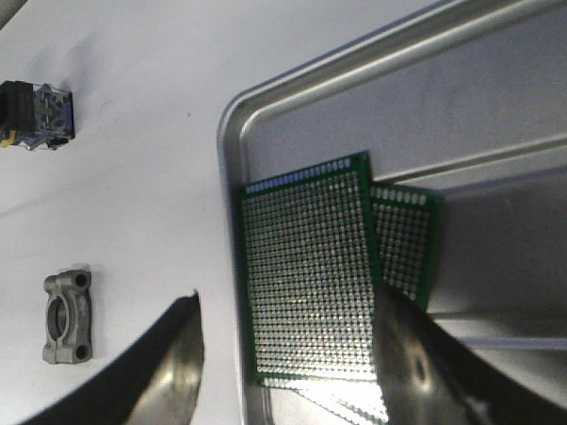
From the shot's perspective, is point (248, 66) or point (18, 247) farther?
point (18, 247)

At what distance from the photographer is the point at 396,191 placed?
15.2 cm

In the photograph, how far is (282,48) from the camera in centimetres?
19.0

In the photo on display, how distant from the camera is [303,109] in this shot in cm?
17.8

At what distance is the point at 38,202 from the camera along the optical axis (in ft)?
1.079

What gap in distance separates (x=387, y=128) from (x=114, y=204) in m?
0.174

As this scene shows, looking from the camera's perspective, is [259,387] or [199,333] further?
[259,387]

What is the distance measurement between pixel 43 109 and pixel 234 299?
190 millimetres

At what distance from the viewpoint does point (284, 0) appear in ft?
0.622

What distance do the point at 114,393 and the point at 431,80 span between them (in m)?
0.124

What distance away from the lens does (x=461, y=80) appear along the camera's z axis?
0.461 feet

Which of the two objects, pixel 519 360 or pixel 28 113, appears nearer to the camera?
pixel 519 360

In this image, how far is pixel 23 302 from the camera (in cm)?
33.7

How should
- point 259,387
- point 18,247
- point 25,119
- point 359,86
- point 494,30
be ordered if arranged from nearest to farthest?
point 494,30 → point 359,86 → point 259,387 → point 25,119 → point 18,247

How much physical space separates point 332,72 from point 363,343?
9.5 centimetres

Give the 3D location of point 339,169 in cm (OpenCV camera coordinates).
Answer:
(2.0, -1.5, 16.5)

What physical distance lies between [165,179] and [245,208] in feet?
0.209

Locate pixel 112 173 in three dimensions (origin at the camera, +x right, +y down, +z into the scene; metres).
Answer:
(-0.099, -0.022, 0.268)

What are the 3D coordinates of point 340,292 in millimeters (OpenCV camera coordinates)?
(20, 28, 163)

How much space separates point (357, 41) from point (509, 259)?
8.5 cm

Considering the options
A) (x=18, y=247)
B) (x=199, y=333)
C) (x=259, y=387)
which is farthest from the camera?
(x=18, y=247)

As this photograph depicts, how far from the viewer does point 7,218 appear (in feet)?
1.196

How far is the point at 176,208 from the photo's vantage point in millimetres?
230
